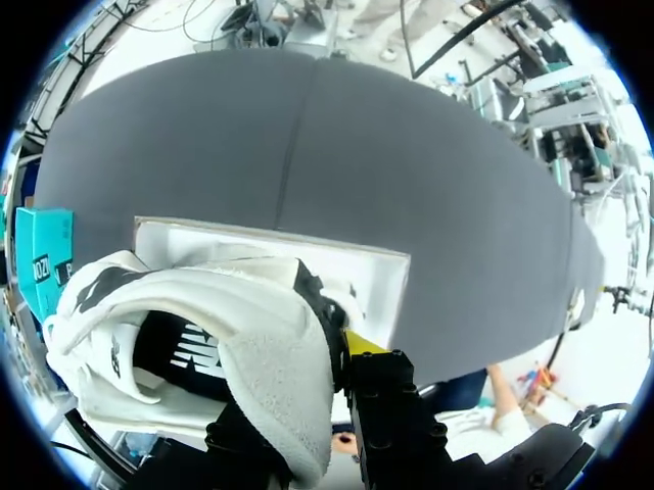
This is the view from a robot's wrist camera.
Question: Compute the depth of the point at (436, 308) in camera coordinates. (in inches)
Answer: 15.3 in.

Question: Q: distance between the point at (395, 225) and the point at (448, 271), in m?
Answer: 0.152 m.

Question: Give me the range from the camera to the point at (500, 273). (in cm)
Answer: 41.2 cm.

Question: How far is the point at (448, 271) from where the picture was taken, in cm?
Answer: 38.4 cm.

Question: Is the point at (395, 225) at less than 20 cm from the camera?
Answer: No.

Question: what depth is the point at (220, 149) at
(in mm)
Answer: 303 mm.

